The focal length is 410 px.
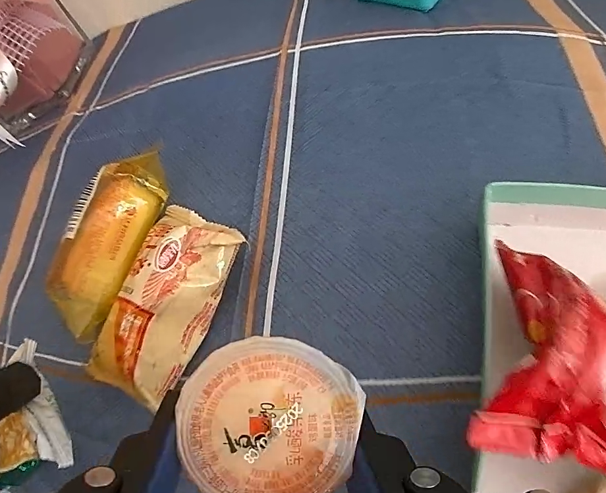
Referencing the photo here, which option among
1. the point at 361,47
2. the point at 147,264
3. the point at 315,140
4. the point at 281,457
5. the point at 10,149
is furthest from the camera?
the point at 10,149

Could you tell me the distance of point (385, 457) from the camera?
8.1 centimetres

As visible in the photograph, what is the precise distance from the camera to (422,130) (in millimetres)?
212

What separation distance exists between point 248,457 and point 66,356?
0.583 ft

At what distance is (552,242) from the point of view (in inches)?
6.47

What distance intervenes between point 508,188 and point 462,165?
4.7cm

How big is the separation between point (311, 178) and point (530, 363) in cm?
14.5

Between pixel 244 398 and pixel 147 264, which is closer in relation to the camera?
pixel 244 398

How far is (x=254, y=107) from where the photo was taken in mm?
254

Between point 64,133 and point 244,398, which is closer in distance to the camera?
point 244,398

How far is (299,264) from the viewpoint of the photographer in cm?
19.6

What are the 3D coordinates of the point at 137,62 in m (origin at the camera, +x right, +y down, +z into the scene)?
(-0.152, -0.182, 0.339)

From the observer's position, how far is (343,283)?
186 millimetres

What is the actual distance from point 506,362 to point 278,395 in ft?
0.34

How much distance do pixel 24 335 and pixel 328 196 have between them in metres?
0.22

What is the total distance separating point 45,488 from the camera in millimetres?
170

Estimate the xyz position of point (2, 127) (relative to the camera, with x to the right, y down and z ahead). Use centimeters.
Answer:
(-26.2, -11.7, 27.9)

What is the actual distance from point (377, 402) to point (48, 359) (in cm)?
19.9

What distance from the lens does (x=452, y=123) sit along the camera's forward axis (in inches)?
8.25

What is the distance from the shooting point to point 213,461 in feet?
0.29

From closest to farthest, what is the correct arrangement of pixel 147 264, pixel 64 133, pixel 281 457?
pixel 281 457, pixel 147 264, pixel 64 133

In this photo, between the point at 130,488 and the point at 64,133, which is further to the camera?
the point at 64,133

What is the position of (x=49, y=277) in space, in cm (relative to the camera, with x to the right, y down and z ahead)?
(-13.3, 1.4, 18.3)
